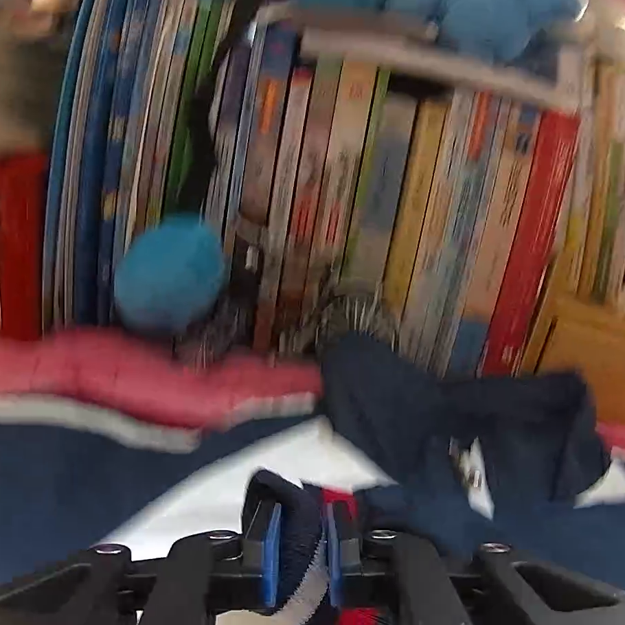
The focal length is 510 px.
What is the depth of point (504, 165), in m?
0.328
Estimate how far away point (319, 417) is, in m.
0.270
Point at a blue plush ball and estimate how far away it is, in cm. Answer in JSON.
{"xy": [169, 278], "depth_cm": 30.5}
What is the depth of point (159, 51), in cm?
27.0
